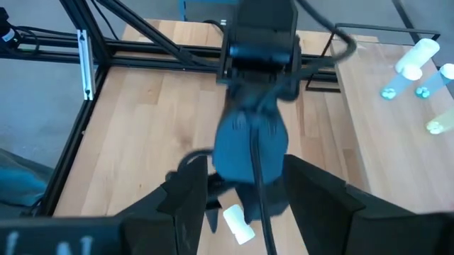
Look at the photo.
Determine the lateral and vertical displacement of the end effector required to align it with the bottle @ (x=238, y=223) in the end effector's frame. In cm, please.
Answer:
1.2 centimetres to the right / 25.1 centimetres down
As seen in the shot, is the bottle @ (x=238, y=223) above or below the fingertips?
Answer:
below
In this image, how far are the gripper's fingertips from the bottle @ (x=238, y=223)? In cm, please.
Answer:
33.5 centimetres
